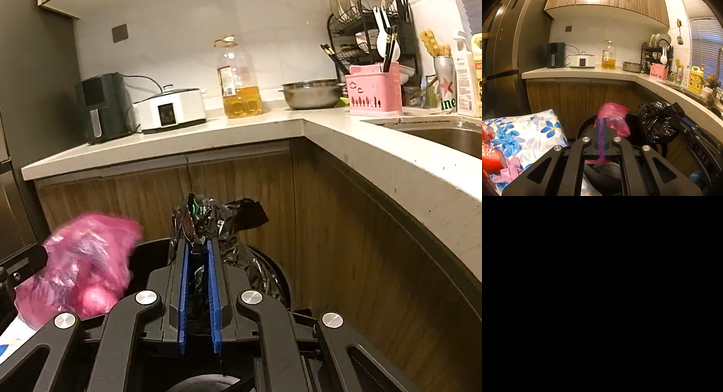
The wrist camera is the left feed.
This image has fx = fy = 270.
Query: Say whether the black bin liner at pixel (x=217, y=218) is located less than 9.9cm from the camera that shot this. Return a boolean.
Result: false
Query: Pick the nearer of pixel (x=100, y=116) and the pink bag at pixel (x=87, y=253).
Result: the pink bag at pixel (x=87, y=253)
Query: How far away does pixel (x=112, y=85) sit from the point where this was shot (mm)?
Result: roughly 973mm
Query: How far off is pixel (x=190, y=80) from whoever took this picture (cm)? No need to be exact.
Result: roughly 114cm
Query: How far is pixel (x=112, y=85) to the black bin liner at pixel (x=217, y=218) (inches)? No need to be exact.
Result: roughly 44in
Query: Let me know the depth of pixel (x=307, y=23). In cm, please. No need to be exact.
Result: roughly 105cm
